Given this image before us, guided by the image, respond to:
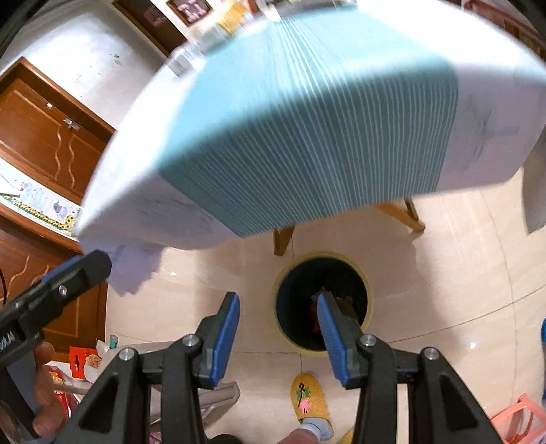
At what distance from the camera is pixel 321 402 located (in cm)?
50.6

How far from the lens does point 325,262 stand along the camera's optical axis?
0.543 meters

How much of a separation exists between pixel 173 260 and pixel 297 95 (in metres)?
1.137

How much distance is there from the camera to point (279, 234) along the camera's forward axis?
2.105 ft

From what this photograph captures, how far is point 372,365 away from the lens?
5.8 centimetres

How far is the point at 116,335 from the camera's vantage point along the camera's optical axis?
1.090 m

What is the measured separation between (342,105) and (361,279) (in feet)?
1.359

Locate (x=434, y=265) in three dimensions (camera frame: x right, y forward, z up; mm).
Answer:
(517, 561, -129)

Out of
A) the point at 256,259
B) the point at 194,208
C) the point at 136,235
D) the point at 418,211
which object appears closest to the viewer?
the point at 194,208

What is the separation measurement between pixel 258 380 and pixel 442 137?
0.850 meters

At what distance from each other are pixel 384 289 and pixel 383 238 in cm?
17.2

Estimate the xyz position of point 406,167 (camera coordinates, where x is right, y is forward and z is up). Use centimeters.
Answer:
(11.0, 15.6, 4.7)

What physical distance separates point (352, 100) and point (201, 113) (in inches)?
4.80

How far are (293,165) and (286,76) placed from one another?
69 mm

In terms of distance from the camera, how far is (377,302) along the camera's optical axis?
0.602 meters

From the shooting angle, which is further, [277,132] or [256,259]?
[256,259]

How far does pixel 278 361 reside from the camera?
65.5cm

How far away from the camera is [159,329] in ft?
3.104

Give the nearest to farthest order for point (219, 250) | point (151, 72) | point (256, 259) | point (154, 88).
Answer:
point (154, 88) < point (256, 259) < point (219, 250) < point (151, 72)

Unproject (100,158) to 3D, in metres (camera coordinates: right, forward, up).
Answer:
(-1.726, 1.655, 0.677)

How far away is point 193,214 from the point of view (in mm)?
206

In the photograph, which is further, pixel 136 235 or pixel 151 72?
pixel 151 72

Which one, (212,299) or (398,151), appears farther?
(212,299)
